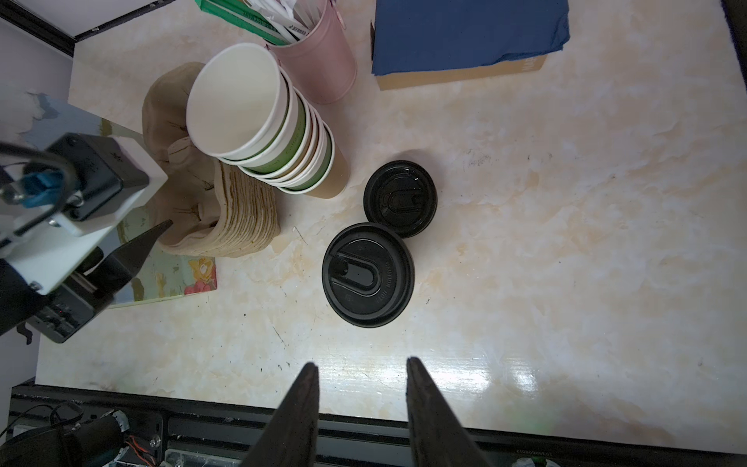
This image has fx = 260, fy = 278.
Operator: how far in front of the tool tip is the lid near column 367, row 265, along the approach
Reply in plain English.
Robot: To be level with the lid near column 367, row 265, the gripper must still advance 0.131 m.
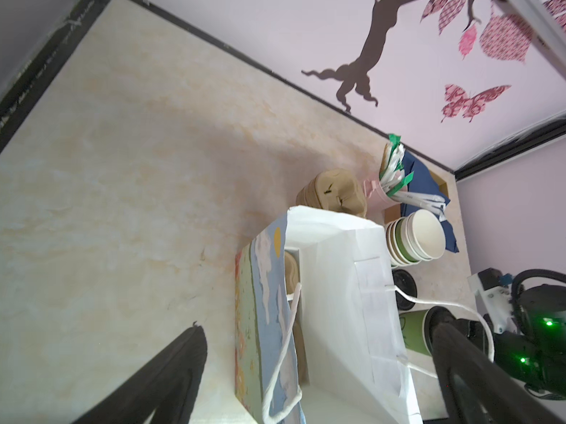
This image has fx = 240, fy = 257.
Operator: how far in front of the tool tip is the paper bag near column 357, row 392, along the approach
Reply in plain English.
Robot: To be level with the paper bag near column 357, row 392, the gripper must still advance 0.109 m.
